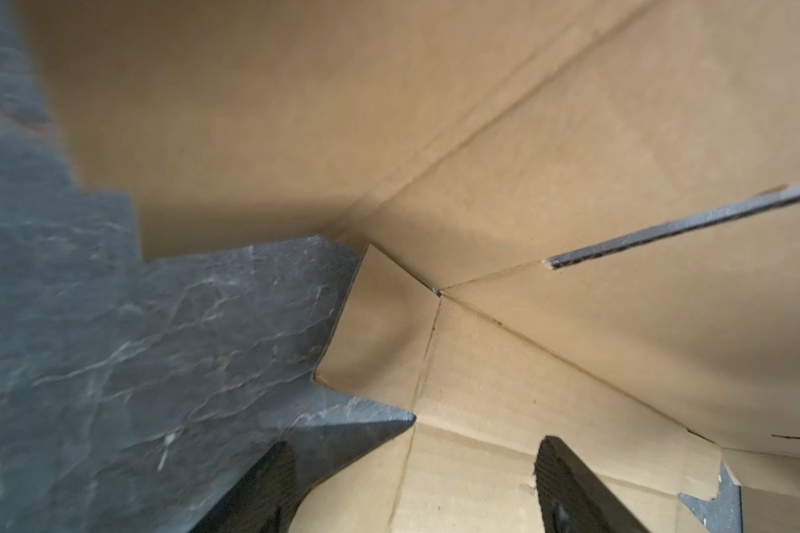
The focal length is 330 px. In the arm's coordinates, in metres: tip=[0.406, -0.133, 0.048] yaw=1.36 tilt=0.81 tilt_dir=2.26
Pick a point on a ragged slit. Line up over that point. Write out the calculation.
Ragged slit: pixel (777, 198)
Going straight down, the gripper lands at: (364, 433)
Gap right in the image ≈ 0.037 m
Gap up in the image ≈ 0.058 m
Image right, in the arm's axes = (cos(yaw), sin(yaw)) = (cos(1.36), sin(1.36)) = (0.209, 0.978)
Image up, in the arm's axes = (-sin(yaw), cos(yaw)) = (-0.978, 0.209)
Move = gap right × image right + gap up × image up = 0.037 × (0.209, 0.978) + 0.058 × (-0.978, 0.209) = (-0.049, 0.048) m
Goal = tip + move = (0.406, -0.133) + (-0.049, 0.048) = (0.357, -0.085) m
Distance to move = √((-0.049)² + 0.048²) = 0.069 m
Lined up before the move (within 0.02 m)? 0.069 ≥ 0.02, so no
